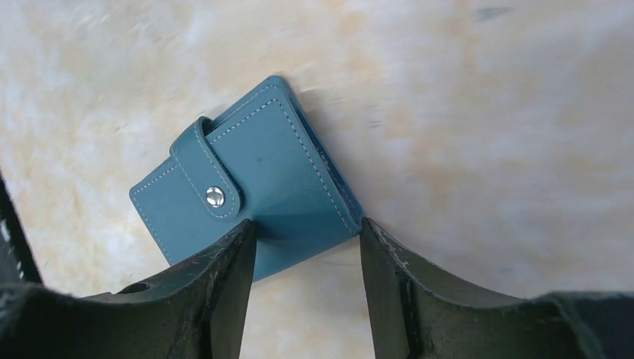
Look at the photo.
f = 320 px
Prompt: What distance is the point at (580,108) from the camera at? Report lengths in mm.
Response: Approximately 114 mm.

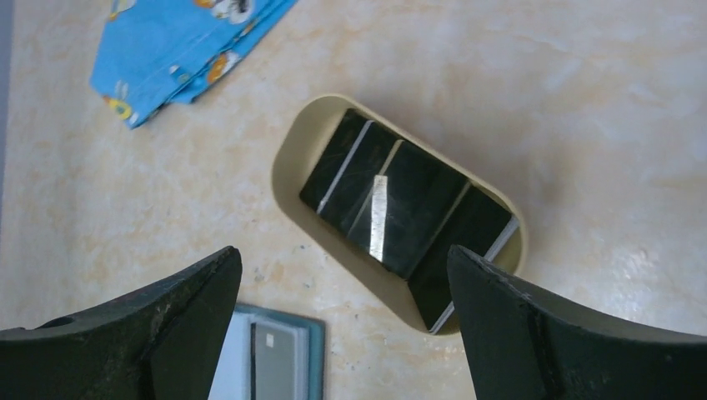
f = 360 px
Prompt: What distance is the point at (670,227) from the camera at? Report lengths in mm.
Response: Approximately 198 mm.

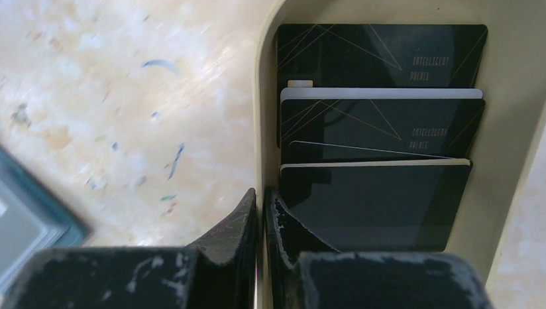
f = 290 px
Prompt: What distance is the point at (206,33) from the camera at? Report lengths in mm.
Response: Approximately 143 mm.

